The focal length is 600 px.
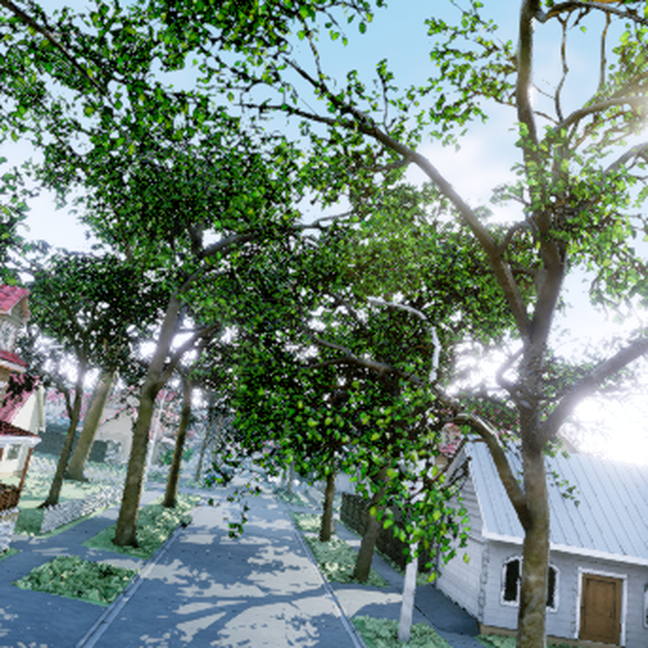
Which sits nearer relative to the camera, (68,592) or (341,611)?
(68,592)

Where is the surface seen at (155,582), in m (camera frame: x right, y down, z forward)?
(-5.62, 8.56, 20.28)

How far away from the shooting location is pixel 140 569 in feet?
71.3

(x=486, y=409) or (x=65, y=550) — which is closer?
(x=65, y=550)

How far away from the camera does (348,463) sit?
7.72 m

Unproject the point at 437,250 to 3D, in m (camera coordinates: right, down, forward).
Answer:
(2.52, -1.68, 13.60)

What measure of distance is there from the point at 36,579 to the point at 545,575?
14362mm

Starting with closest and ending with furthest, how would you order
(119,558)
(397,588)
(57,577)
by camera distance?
(57,577)
(119,558)
(397,588)

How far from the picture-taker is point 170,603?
59.6 ft

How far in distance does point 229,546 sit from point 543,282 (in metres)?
23.2

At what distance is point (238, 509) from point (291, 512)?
592cm

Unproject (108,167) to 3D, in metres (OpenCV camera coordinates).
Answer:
(-8.29, -6.04, 22.70)

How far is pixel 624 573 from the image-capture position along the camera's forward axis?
21383 millimetres

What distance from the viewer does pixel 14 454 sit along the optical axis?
39.2 m

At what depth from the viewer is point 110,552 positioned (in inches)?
912

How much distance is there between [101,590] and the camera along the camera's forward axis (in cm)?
1796

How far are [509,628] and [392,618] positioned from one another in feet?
12.6

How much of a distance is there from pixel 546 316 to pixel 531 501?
134 inches

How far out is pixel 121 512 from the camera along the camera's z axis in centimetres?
2518

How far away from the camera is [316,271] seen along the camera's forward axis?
20958mm

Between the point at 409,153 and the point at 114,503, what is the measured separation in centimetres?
3258

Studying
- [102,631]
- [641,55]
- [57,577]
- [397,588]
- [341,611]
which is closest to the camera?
[641,55]

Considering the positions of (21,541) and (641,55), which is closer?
(641,55)
